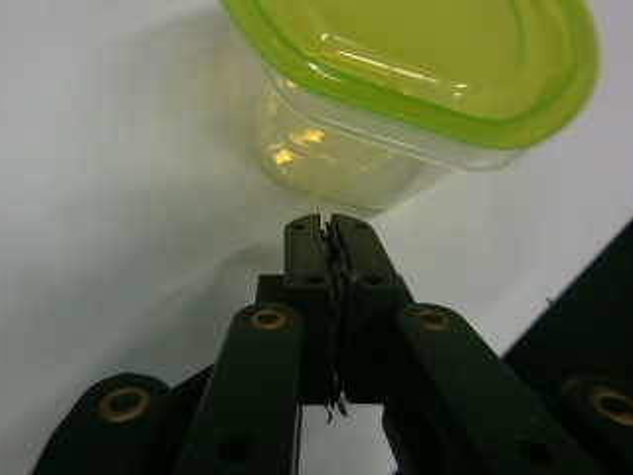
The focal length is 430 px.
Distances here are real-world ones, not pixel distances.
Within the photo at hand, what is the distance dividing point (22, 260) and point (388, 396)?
10.8 centimetres

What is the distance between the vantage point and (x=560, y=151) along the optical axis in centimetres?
19.5

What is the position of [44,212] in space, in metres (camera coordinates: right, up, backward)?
(-0.083, 0.008, -0.125)

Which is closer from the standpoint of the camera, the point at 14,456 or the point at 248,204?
the point at 14,456

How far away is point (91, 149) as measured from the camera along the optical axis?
0.138 meters

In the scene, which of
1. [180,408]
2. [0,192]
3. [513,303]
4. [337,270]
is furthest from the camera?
[513,303]

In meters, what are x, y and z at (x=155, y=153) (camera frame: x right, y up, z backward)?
(-0.055, 0.029, -0.143)

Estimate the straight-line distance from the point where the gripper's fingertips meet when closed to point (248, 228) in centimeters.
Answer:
3.7

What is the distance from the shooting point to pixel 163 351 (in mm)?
118

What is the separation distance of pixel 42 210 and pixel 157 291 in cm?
4.4

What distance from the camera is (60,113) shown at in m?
0.140

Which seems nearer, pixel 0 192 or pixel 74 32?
pixel 0 192

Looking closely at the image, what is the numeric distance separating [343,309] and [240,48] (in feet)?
0.441

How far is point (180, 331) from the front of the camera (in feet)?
0.399

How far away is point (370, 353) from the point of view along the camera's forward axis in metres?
0.078

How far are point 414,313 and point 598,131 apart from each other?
0.185 meters

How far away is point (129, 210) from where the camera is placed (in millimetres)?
133

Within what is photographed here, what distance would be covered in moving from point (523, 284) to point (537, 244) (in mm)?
19

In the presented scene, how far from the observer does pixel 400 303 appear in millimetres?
79

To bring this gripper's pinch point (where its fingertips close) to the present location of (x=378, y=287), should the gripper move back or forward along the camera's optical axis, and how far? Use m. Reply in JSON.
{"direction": "back", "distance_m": 0.036}

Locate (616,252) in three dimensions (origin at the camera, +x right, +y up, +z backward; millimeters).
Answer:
(123, -6, -185)

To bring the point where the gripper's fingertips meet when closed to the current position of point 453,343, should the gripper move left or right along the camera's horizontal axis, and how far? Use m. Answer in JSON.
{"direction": "right", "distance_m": 0.020}

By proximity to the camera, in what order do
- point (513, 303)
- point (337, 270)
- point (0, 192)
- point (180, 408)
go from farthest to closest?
1. point (513, 303)
2. point (0, 192)
3. point (337, 270)
4. point (180, 408)

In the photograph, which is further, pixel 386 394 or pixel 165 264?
pixel 165 264

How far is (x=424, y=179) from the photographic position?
0.163 meters

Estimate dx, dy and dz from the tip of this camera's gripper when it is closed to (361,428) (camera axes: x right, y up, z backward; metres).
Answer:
(0.011, -0.047, -0.009)
